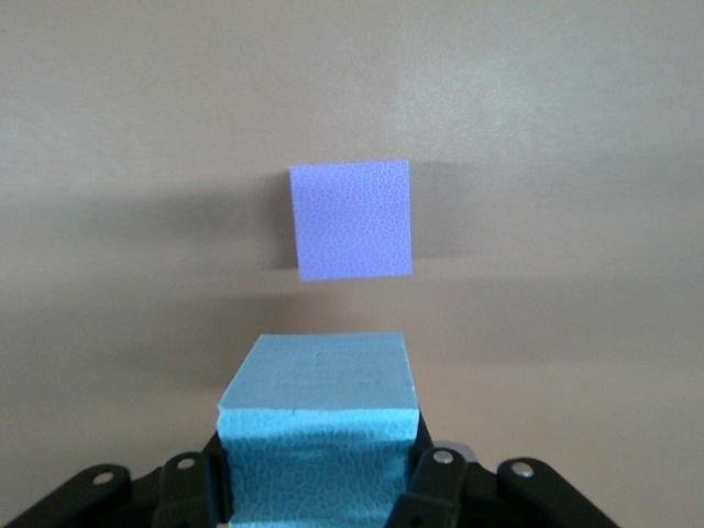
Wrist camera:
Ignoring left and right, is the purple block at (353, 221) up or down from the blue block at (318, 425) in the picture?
up
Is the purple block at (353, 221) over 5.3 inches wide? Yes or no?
no
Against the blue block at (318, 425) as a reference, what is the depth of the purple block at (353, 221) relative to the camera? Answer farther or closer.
farther
